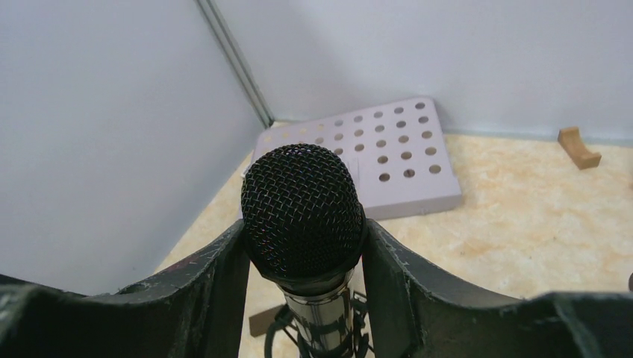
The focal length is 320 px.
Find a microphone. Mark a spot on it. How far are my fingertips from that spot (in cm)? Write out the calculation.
Where the fingertips would meet: at (308, 225), depth ~ 14.9 cm
Microphone: at (301, 208), depth ~ 11.9 cm
Forward = object depth - fingertip depth = 11.9 - 14.9 = -3.0 cm
Right of the fingertips ~ -0.1 cm
Down from the fingertips ~ -1.0 cm
Total distance = sqrt(forward**2 + right**2 + down**2) = sqrt((-3.0)**2 + (-0.1)**2 + (-1.0)**2) = 3.2 cm
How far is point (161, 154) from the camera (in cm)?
70.4
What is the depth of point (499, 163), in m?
0.571
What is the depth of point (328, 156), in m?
0.129
